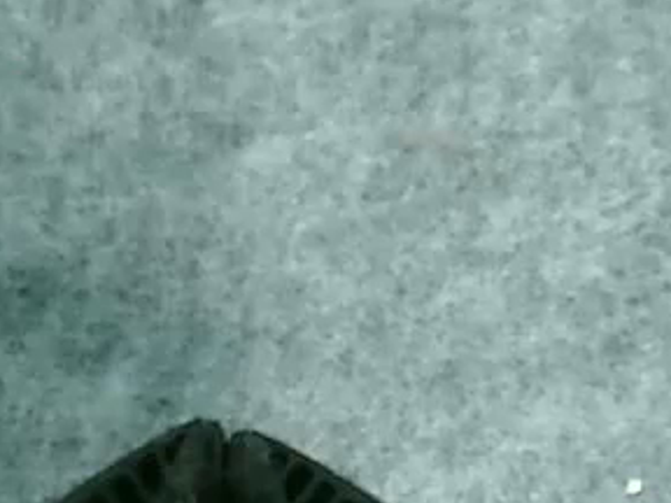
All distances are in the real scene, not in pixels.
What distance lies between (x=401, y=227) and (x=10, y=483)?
57 mm

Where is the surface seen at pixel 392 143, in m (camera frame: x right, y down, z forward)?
(0.007, -0.013, 0.129)

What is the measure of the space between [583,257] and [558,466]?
27 millimetres

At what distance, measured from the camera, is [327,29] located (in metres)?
0.13

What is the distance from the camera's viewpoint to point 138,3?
0.12 meters

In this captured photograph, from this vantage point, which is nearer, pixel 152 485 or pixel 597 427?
pixel 152 485

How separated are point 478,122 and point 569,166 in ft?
0.04

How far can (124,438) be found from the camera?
0.13m

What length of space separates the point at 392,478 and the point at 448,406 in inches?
0.45

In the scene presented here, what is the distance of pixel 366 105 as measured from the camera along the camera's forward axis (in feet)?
0.42

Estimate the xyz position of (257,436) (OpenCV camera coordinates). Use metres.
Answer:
(-0.009, 0.022, 0.122)

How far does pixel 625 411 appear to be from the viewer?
133mm

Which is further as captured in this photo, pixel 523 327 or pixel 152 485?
pixel 523 327

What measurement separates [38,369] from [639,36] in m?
0.08

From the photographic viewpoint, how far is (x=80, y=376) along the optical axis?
12.6cm

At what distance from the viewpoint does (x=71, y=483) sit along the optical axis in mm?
126

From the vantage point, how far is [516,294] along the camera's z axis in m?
0.13

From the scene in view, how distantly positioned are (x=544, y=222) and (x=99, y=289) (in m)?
0.06

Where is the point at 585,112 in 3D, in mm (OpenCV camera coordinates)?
(31, -17, 131)

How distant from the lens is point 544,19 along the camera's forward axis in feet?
0.43
